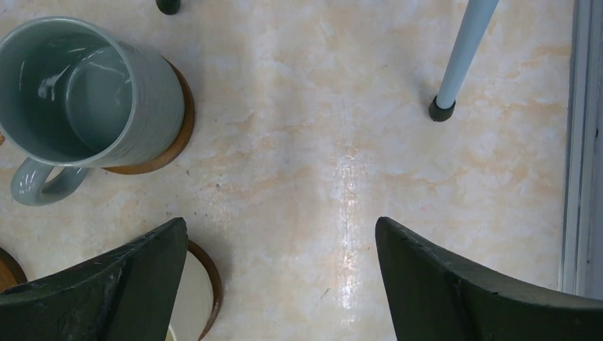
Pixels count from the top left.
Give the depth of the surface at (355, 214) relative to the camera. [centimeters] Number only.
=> 30.6
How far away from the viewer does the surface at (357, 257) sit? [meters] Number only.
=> 0.307
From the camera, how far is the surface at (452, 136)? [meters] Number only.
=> 0.306
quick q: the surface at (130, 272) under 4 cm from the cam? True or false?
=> false
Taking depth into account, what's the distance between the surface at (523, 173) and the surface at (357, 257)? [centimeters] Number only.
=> 16.9
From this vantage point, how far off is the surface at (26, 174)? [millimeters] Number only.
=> 210
